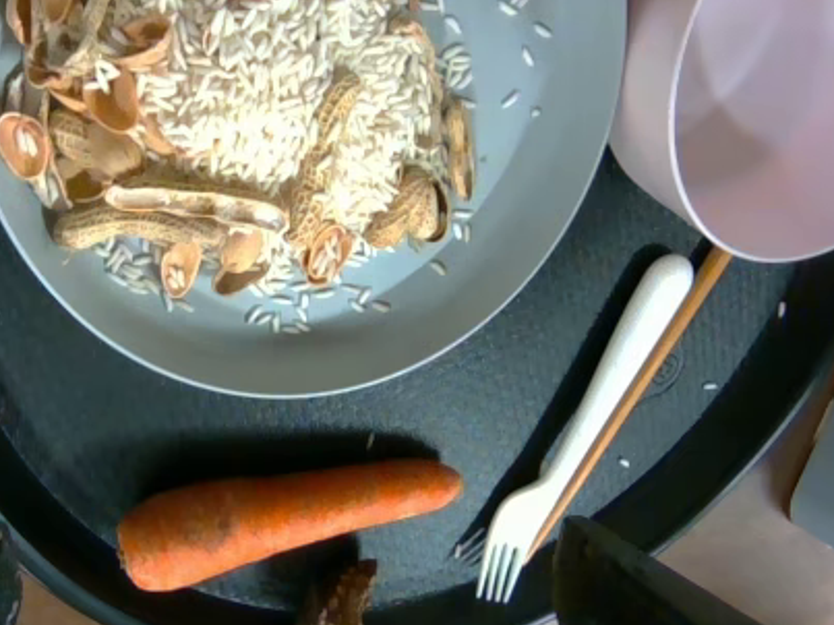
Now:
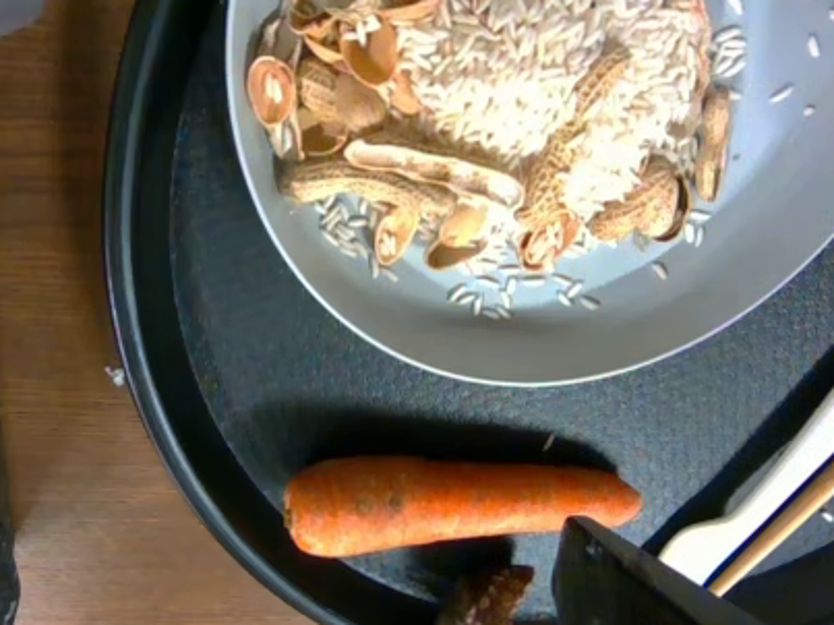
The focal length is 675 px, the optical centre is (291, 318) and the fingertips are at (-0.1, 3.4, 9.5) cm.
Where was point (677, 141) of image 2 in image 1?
[428, 151]
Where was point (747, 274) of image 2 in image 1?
[514, 259]
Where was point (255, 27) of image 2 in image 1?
out of view
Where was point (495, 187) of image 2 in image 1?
[260, 214]
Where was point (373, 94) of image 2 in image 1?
[125, 139]
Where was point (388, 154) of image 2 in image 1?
[150, 195]
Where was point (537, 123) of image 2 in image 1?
[286, 150]
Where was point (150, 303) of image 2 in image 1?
out of view
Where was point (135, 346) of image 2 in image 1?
out of view
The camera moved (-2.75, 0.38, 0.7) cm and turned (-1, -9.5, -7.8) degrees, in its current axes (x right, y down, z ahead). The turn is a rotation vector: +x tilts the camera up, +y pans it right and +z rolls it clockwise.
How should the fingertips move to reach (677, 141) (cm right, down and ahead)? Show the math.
In image 1: (428, 151)
Lens distortion: small
Corrected for the turn = (428, 151) rotated by (1, 9.5, 7.8) degrees = (574, 159)
Parallax in x = 574 - 677 = -103 px
Pixels from centre = 574 - 291 = 283 px
Depth = (focal length · move right - pixels from centre · move ahead) / parallax = (675 · (-2.75) - 283 · 0.7) / (-103) = (-1856.25 - 198.1) / (-103) = -2054.35 / (-103) = 19.9 cm
Right of the camera ≈ 11.5 cm
Down from the camera ≈ -5.3 cm
From the fingertips = (right, down, depth) - fingertips = (11.5, -5.3, 19.9) - (-0.1, 3.4, 9.5) = (11.6, -8.7, 10.4) cm
Between the fingers? no
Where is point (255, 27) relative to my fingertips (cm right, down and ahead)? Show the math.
In image 1: out of view, so can't triangulate
Depth ≈ 16.9 cm
Right of the camera = (x - centre x) · depth / focal length = (255 - 291) · 16.9 / 675 = -0.9 cm
Down from the camera = (y - centre y) · depth / focal length = (27 - 318) · 16.9 / 675 = -7.3 cm
From the fingertips = (right, down, depth) - fingertips = (-0.9, -7.3, 16.9) - (-0.1, 3.4, 9.5) = (-0.8, -10.7, 7.4) cm
Between the fingers? no
